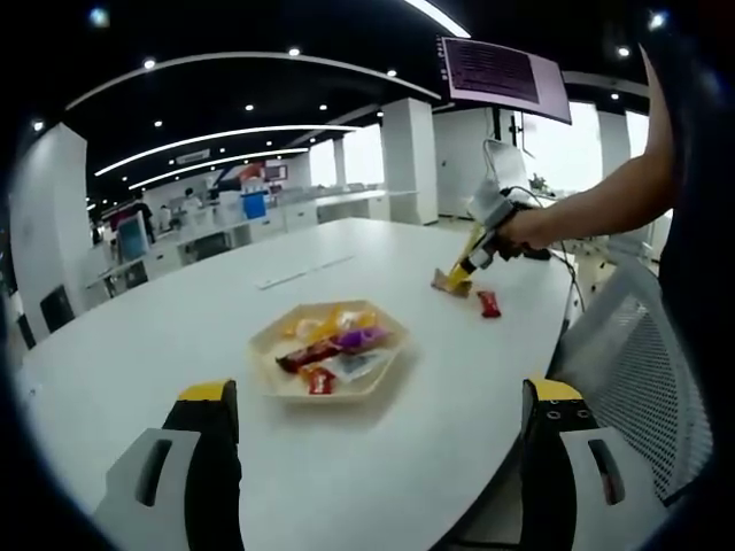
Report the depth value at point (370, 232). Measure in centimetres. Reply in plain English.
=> The distance from the camera to point (370, 232) is 101.8 centimetres.
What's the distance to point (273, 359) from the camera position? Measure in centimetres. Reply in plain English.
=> Measured from the camera, point (273, 359) is 30.0 centimetres away.
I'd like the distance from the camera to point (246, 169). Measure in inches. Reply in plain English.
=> The distance from the camera to point (246, 169) is 200.5 inches.
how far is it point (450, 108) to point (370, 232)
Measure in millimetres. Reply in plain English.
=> A string stretched from point (450, 108) to point (370, 232) would measure 4941 millimetres.
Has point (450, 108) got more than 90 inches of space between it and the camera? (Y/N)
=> Y
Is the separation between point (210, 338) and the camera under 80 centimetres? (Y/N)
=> Y
